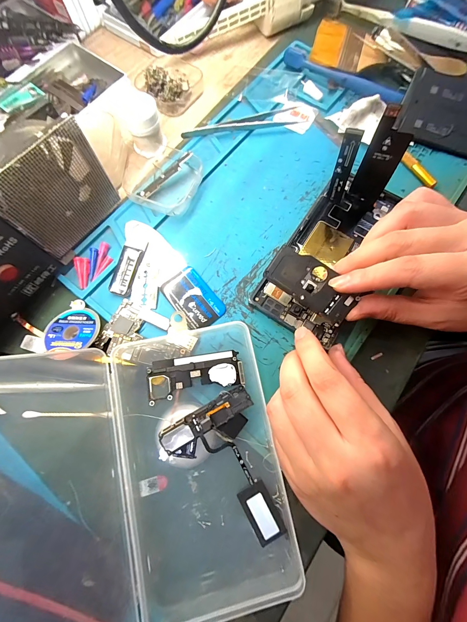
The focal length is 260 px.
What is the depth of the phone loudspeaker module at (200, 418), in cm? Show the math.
Edge pixels: (168, 455), (252, 401)
Physical span across the view ≈ 7.2 cm
Apparent span = √((252 - 168)² + (455 - 401)²) = 100 px
Distance = focal length · physical span / apparent span = 260 · 7.2 / 100 = 18.7 cm
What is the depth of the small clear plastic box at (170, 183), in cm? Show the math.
Edge pixels: (192, 152), (140, 205)
Physical span across the view ≈ 7.1 cm
Apparent span = √((192 - 140)² + (205 - 152)²) = 74 px
Distance = focal length · physical span / apparent span = 260 · 7.1 / 74 = 24.9 cm
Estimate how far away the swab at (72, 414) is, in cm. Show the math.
Edge pixels: (21, 415), (111, 415)
Physical span across the view ≈ 6.8 cm
Apparent span = 111 - 21 = 90 px
Distance = focal length · physical span / apparent span = 260 · 6.8 / 90 = 19.6 cm
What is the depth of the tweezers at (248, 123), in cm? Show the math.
Edge pixels: (183, 139), (292, 121)
Physical span across the view ≈ 11.5 cm
Apparent span = √((292 - 183)² + (139 - 121)²) = 110 px
Distance = focal length · physical span / apparent span = 260 · 11.5 / 110 = 27.2 cm
